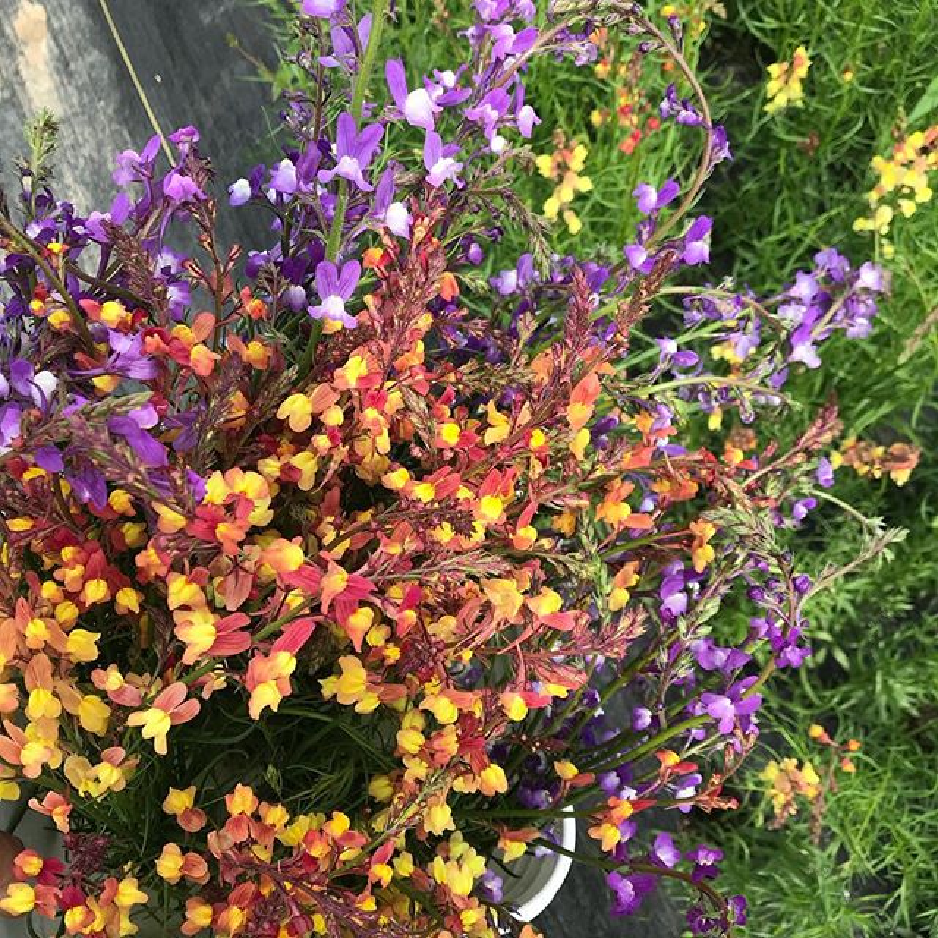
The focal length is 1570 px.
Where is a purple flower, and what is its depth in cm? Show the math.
Pixel: (353, 153)
Edges: (348, 179), (353, 119)
Apparent span = √((353 − 348)² + (179 − 119)²) = 60 px
Actual span ≈ 2.4 cm
Depth = focal length × actual span / apparent span = 1570 × 2.4 / 60 = 62.8 cm
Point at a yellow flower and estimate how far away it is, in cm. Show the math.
Pixel: (786, 82)
Edges: (770, 113), (803, 47)
Apparent span = √((803 − 770)² + (113 − 47)²) = 74 px
Actual span ≈ 5.0 cm
Depth = focal length × actual span / apparent span = 1570 × 5.0 / 74 = 106.1 cm
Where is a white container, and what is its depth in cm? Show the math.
Pixel: (540, 875)
Edges: (513, 916), (575, 818)
Apparent span = √((575 − 513)² + (916 − 818)²) = 116 px
Actual span ≈ 5.8 cm
Depth = focal length × actual span / apparent span = 1570 × 5.8 / 116 = 78.5 cm
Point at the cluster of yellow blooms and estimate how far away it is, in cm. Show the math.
Pixel: (900, 183)
Edges: (875, 232), (932, 125)
Apparent span = √((932 − 875)² + (232 − 125)²) = 121 px
Actual span ≈ 7.8 cm
Depth = focal length × actual span / apparent span = 1570 × 7.8 / 121 = 101.2 cm
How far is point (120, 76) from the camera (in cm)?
98.1
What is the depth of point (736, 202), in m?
1.233
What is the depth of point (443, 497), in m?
0.631
